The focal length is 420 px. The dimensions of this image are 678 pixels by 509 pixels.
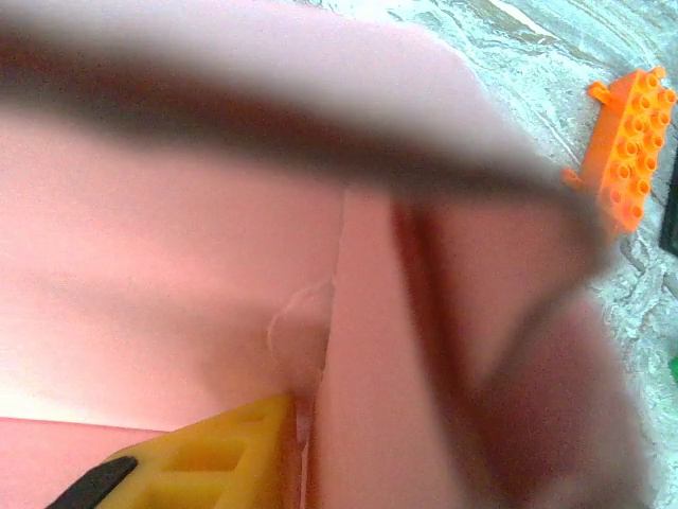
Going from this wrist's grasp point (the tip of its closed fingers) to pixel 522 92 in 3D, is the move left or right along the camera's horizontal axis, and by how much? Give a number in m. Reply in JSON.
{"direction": "right", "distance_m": 0.104}

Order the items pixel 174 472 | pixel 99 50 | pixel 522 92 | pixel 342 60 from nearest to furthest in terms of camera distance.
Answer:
pixel 174 472 < pixel 99 50 < pixel 342 60 < pixel 522 92

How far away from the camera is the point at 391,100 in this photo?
0.689 ft

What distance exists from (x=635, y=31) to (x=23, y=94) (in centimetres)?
35.0

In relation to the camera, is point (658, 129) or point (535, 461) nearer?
point (535, 461)

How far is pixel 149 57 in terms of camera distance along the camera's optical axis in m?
0.17

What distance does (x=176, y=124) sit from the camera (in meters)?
0.17

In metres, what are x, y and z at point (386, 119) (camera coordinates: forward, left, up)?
(0.207, -0.023, 0.068)

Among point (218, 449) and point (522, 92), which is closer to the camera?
point (218, 449)

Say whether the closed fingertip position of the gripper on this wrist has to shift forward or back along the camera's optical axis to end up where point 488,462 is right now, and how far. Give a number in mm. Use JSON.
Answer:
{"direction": "back", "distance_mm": 28}

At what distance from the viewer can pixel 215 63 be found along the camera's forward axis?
18.4 centimetres

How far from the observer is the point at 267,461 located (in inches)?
2.57

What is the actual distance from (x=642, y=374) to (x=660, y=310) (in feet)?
0.14

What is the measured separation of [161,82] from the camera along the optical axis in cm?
17.3

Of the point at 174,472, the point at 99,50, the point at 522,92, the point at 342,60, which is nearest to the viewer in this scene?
the point at 174,472

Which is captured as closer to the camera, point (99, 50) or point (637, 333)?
point (99, 50)

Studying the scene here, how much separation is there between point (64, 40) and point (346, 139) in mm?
123

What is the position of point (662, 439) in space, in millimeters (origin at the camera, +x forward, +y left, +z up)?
(242, -190, -109)

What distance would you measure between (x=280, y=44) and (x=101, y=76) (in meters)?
0.08

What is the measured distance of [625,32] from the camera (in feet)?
0.89

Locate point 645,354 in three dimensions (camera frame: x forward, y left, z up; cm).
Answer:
(24.6, -18.3, -6.0)

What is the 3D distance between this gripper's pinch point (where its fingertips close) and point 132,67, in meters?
0.16

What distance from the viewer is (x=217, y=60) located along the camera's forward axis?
0.18m

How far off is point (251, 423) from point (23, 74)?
0.17 meters

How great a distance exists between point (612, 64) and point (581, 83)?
33mm

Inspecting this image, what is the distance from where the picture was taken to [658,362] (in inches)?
9.77

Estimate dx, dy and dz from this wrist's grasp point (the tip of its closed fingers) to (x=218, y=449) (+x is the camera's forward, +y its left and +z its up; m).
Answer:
(-0.021, 0.022, 0.001)
